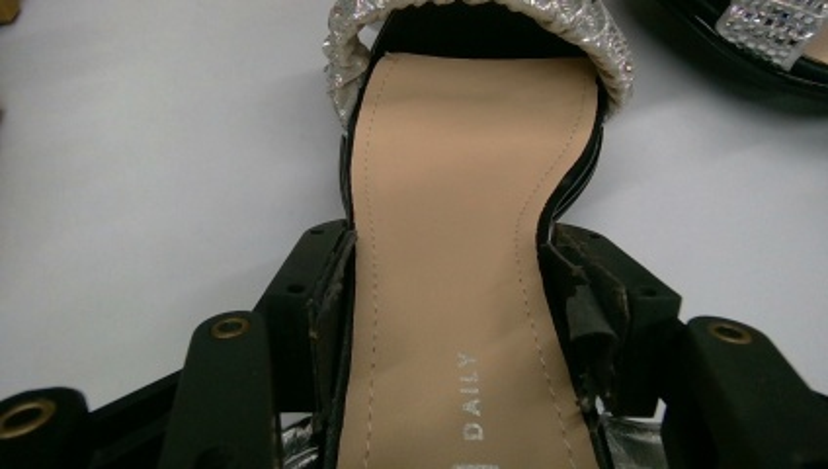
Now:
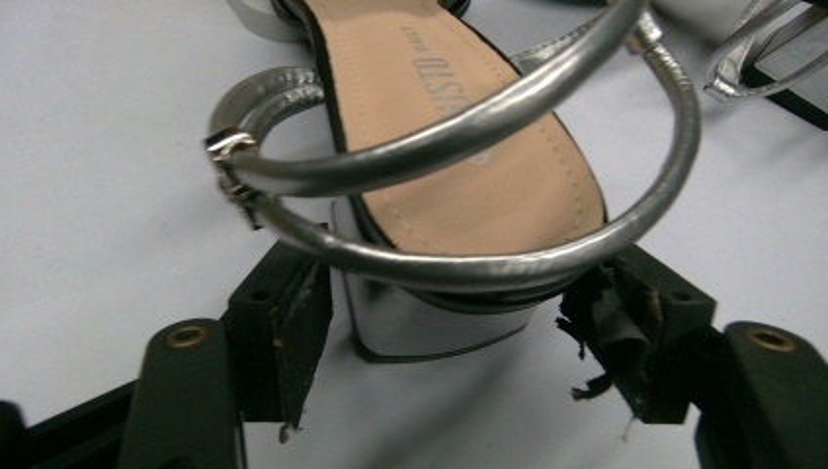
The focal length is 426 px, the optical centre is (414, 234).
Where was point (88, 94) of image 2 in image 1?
[228, 84]
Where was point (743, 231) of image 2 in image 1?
[819, 272]
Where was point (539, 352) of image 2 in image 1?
hidden
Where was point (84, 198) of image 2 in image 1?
[229, 183]
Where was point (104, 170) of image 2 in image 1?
[243, 159]
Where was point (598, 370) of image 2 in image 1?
hidden
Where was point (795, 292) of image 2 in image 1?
out of view
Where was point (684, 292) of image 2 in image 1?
on the gripper
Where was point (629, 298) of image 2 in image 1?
on the gripper
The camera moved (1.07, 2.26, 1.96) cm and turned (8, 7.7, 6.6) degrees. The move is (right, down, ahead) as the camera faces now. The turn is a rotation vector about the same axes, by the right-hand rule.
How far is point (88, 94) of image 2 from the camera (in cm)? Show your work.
Same point in image 1: (228, 84)
Lens distortion: small
With the camera's turn undone = (228, 84) rotated by (-8, -7.7, -6.6) degrees = (150, 166)
Disparity in y = 166 - 94 = 72 px
Pixels from centre = 166 - 234 = -68 px
Depth = (focal length * move down - pixels from centre * move ahead) / disparity = (426 * 2.26 - (-68) * 1.96) / 72 = (962.76 - (-133.28)) / 72 = 1096.04 / 72 = 15.2 cm
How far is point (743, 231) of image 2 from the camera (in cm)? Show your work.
Same point in image 1: (819, 272)
Lens distortion: small
With the camera's turn undone = (819, 272) rotated by (-8, -7.7, -6.6) degrees = (731, 286)
Disparity in y = 286 - 231 = 55 px
Pixels from centre = 286 - 234 = 52 px
Depth = (focal length * move down - pixels from centre * move ahead) / disparity = (426 * 2.26 - 52 * 1.96) / 55 = (962.76 - 101.92) / 55 = 860.84 / 55 = 15.7 cm
